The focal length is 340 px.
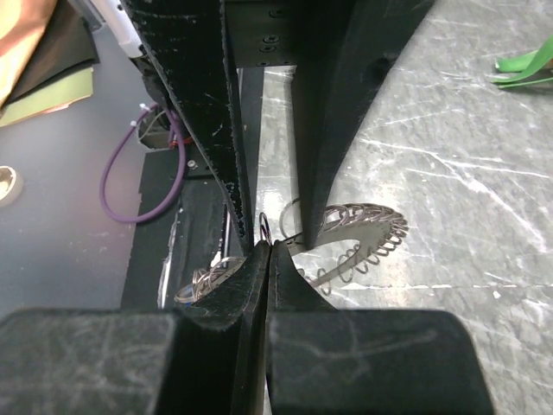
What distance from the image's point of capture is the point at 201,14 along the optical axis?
0.071m

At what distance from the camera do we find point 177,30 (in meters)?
0.074

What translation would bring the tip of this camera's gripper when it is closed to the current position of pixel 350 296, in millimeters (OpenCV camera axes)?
(77, 78, 212)

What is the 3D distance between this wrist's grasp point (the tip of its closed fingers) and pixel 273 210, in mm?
271

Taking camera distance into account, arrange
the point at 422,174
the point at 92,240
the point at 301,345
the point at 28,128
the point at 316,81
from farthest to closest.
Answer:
the point at 28,128
the point at 92,240
the point at 422,174
the point at 316,81
the point at 301,345

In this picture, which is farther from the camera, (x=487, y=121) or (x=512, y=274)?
(x=487, y=121)

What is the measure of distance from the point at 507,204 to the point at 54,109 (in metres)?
0.681

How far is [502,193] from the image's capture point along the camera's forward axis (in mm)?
379

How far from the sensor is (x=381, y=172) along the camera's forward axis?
41.6cm

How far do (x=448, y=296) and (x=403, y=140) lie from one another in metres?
0.195

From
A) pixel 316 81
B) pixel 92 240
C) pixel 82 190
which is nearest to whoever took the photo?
pixel 316 81

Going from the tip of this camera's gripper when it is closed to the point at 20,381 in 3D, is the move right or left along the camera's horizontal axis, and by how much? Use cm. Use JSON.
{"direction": "left", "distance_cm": 1.8}

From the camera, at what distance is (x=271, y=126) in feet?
1.559

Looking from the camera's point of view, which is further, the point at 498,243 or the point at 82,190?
the point at 82,190

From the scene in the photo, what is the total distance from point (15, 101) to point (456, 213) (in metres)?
0.721

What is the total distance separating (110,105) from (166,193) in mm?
212

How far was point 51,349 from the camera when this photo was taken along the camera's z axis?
32mm

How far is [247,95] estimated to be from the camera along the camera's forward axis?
19.99 inches

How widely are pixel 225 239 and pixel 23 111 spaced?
450mm

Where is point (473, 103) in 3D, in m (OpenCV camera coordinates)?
(0.245, -0.132, 0.434)

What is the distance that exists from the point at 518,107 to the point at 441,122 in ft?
0.310

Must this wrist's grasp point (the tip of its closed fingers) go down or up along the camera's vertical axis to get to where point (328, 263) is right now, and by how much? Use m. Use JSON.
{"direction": "down", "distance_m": 0.046}

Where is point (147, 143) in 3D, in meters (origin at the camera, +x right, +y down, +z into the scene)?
(-0.198, -0.090, 0.493)

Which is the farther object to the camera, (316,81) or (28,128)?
(28,128)

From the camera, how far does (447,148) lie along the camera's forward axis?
0.414 meters

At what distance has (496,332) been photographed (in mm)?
324

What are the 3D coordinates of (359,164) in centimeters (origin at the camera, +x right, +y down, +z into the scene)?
(9.5, -5.2, 42.6)
